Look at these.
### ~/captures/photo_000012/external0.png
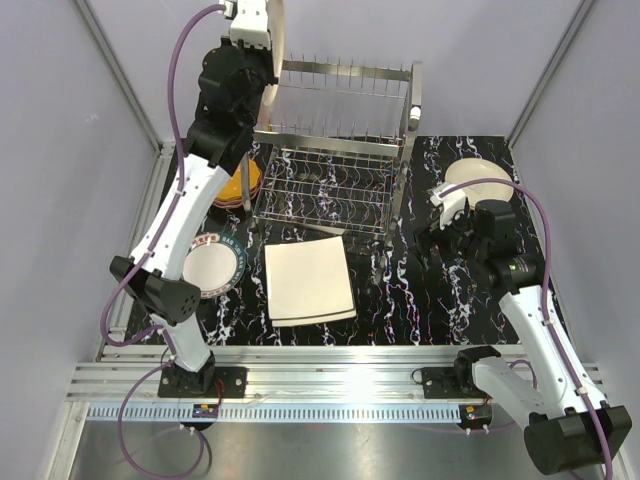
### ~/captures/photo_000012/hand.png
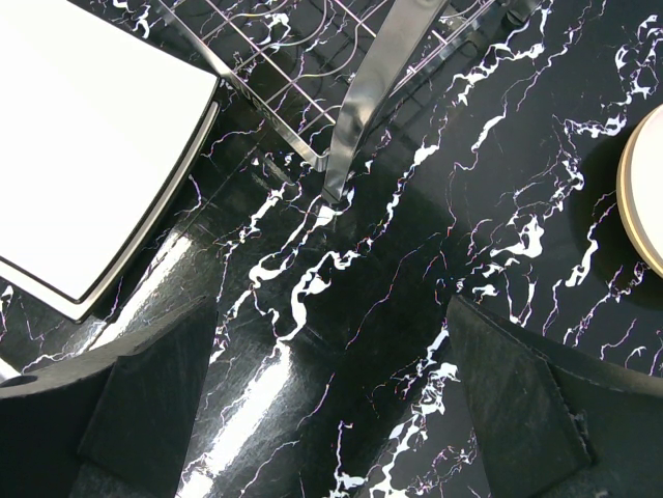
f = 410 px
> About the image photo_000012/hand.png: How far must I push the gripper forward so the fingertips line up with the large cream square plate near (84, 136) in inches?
8.1
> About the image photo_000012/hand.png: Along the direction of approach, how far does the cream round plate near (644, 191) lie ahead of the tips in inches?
7.3
